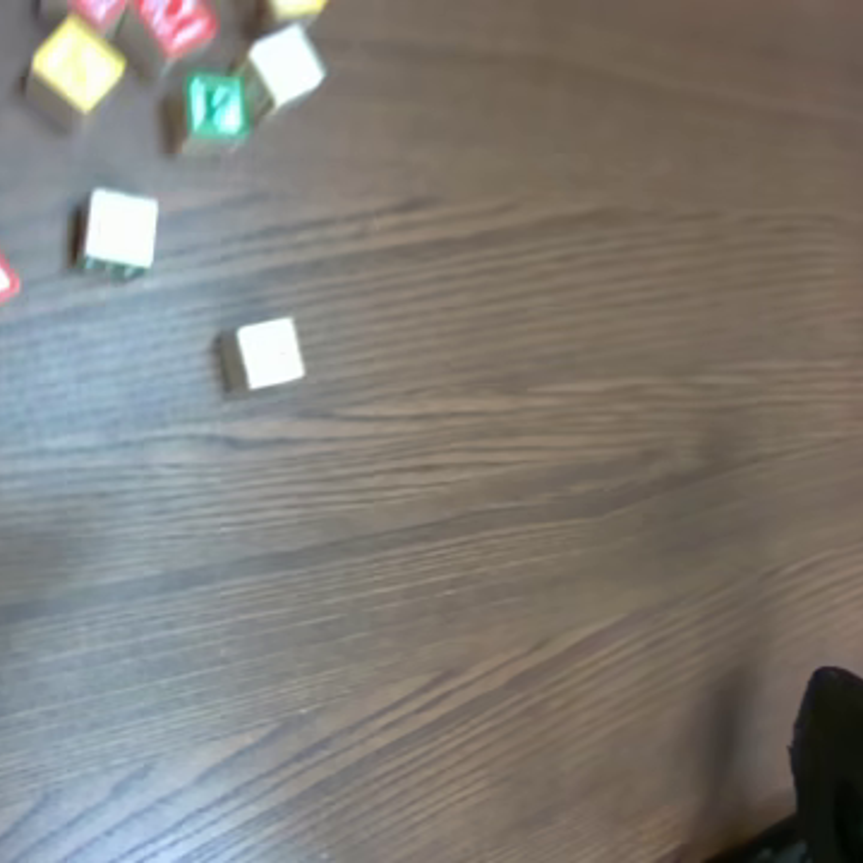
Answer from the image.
Input: If the next step is backing off from the yellow-topped cube seen at (77, 63), which way, left or right in the camera image, should the gripper head?
a) left
b) right
Output: b
Input: If arms enter from the left and right edges of the photo and the nearer arm always does the grasp, should the left arm take the yellow-topped cube seen at (77, 63)?
a) no
b) yes
Output: b
